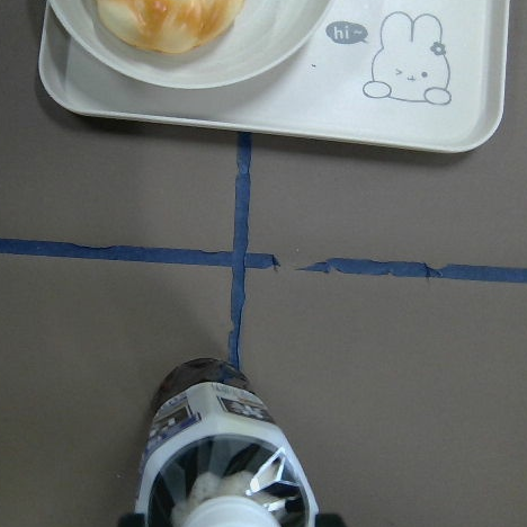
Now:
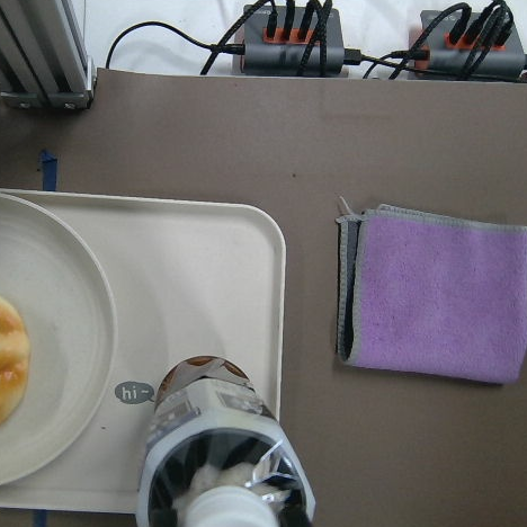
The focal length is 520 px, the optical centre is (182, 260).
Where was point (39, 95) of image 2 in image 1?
out of view
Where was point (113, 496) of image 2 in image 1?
[321, 133]
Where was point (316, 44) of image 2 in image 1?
out of view
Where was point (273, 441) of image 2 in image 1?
moved
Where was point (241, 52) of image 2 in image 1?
out of view
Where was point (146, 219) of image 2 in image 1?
out of view
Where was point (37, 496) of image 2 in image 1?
[244, 126]
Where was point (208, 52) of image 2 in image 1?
out of view
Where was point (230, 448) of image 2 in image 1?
moved
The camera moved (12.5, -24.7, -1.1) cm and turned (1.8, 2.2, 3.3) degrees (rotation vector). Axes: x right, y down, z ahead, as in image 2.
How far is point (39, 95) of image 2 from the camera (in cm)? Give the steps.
In image 1: out of view, so can't triangulate
Depth ~ 37.4 cm
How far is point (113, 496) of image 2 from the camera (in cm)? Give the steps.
In image 1: (321, 133)
Lens distortion: small
Without the rotation = (321, 133) rotated by (-1.8, -2.2, -3.3) degrees = (292, 144)
Shift in y = 144 - 496 = -352 px
Pixels from centre = 144 - 260 = -116 px
Depth = (focal length * move down - pixels from centre * move ahead) / shift = (520 * (-24.7) - (-116) * (-1.1)) / (-352) = (-12844 - 127.6) / (-352) = -12971.6 / (-352) = 36.9 cm
